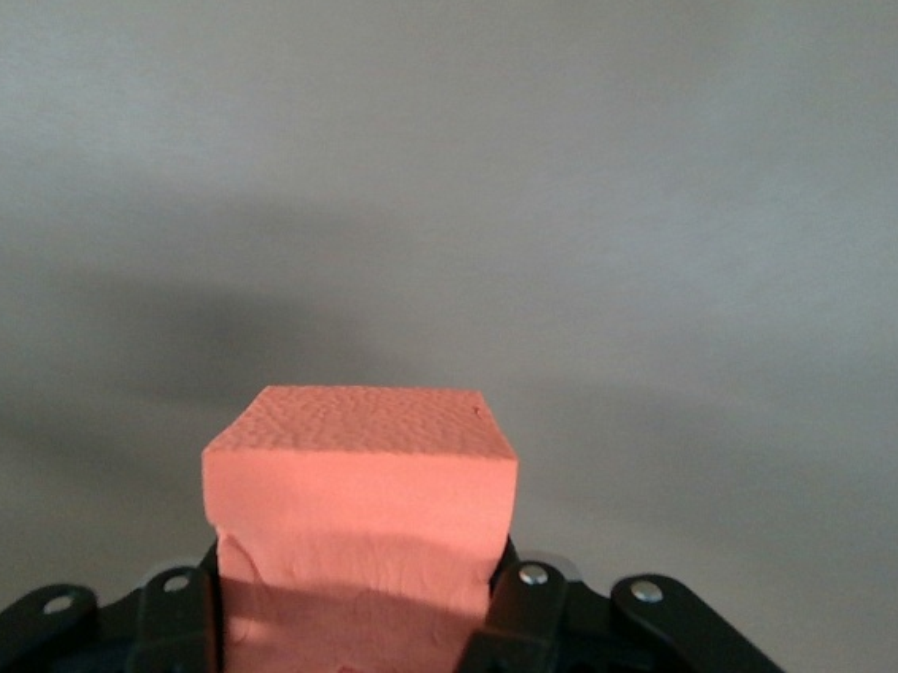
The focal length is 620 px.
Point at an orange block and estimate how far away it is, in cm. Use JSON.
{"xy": [359, 502], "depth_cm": 11.0}
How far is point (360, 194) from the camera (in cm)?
31.6
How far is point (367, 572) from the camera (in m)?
0.112
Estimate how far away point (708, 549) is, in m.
0.330
